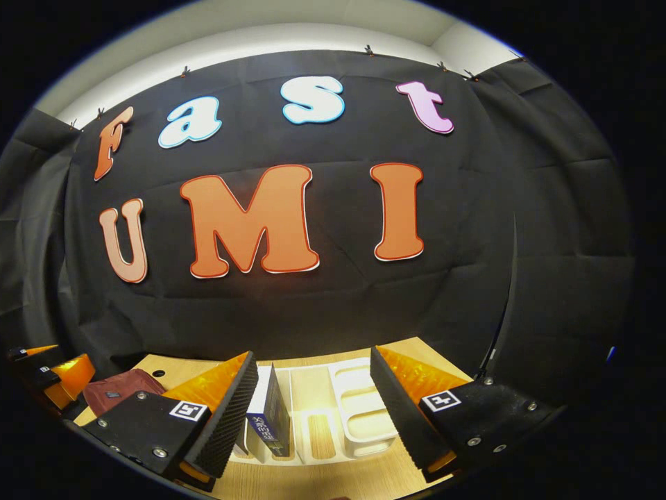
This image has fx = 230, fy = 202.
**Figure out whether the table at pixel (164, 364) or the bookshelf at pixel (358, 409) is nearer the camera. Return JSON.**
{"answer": "bookshelf"}

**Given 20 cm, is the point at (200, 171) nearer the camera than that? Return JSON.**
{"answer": false}

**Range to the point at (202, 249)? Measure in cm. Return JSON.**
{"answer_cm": 52.2}

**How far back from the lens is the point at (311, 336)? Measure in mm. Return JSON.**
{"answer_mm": 670}

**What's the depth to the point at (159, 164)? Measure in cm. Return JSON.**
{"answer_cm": 45.3}

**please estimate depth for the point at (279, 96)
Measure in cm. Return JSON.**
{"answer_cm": 48.3}

